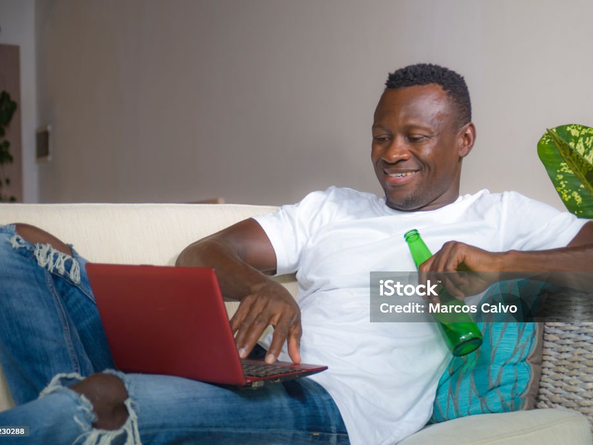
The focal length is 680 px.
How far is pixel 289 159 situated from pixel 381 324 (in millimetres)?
1715

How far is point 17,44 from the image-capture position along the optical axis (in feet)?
19.7

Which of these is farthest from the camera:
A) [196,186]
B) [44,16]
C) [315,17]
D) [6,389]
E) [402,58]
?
[44,16]

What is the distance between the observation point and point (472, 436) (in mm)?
1033

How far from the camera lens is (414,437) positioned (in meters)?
1.07

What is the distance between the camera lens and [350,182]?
8.17 ft

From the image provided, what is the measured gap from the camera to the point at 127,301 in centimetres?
91

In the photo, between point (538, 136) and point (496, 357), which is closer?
point (496, 357)

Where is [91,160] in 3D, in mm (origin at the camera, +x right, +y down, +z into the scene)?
(-1521, -458, 5054)

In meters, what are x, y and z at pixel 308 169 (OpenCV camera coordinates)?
(0.05, -0.21, 2.74)

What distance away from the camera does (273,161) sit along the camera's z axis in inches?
117

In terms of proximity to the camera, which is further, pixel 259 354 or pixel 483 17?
pixel 483 17

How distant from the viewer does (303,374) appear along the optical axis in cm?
94

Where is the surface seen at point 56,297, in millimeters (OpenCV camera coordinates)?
(-386, 120, 1097)

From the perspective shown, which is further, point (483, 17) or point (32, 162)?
point (32, 162)

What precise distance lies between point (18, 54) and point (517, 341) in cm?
584

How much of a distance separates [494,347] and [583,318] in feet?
0.55

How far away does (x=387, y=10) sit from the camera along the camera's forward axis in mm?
2334

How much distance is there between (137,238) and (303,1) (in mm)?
1678

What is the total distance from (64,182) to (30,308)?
4773 mm

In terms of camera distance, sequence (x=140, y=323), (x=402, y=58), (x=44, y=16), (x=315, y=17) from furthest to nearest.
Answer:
(x=44, y=16) → (x=315, y=17) → (x=402, y=58) → (x=140, y=323)

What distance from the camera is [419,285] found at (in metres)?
1.15

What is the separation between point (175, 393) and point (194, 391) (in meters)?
0.03
